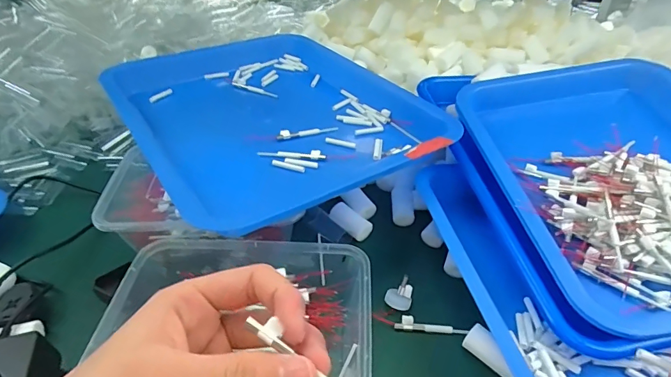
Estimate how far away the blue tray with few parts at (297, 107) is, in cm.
45.7
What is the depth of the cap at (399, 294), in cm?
34.3
